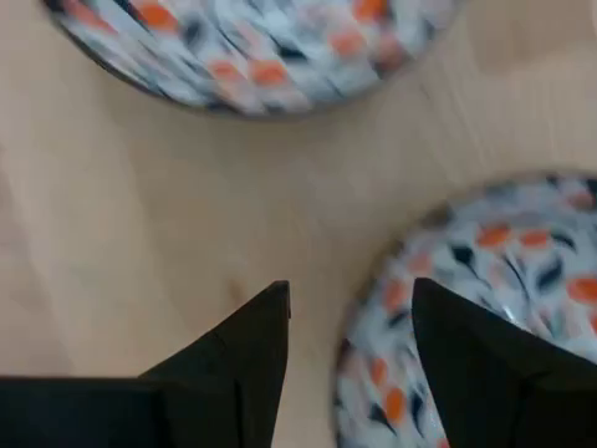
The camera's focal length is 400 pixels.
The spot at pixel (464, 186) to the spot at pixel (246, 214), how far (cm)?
8.5 centimetres

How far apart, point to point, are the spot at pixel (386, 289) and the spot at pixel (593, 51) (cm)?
12.3 centimetres

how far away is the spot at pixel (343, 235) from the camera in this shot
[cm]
15.6 centimetres

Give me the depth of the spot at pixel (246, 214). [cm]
15.5 centimetres

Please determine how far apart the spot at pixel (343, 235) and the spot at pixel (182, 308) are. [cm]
6.9 centimetres

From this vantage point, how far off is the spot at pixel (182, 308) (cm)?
15.7 centimetres

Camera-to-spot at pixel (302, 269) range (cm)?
15.7 centimetres

